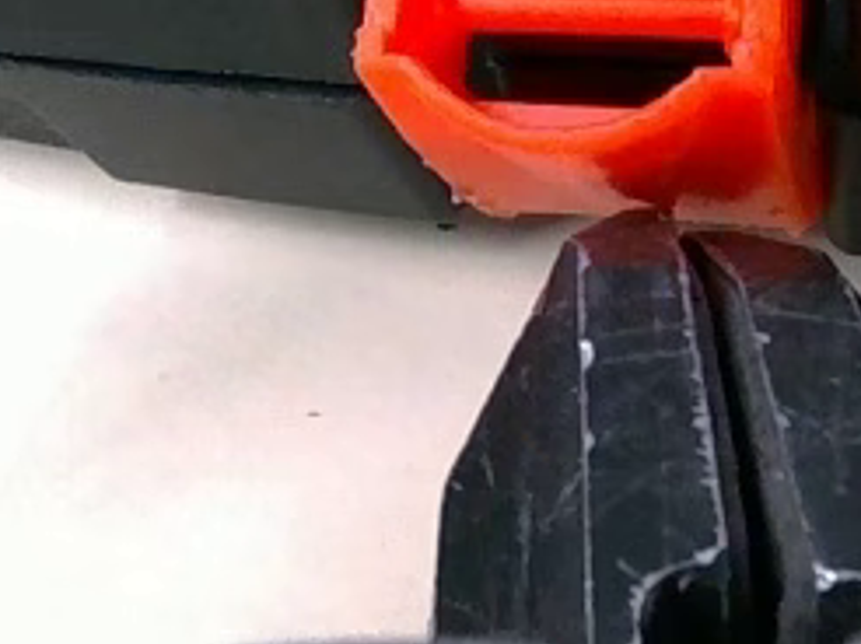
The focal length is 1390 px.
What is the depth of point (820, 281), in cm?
7.8
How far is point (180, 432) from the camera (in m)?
0.13
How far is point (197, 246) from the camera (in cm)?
14.0
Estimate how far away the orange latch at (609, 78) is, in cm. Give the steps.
Real span ≈ 2.7 cm
Endpoints: (358, 76), (799, 80)
Apparent span = √((799 - 358)² + (80 - 76)²) = 441 px
Distance from the camera = focal length · real span / apparent span = 1390 · 2.7 / 441 = 8.5 cm
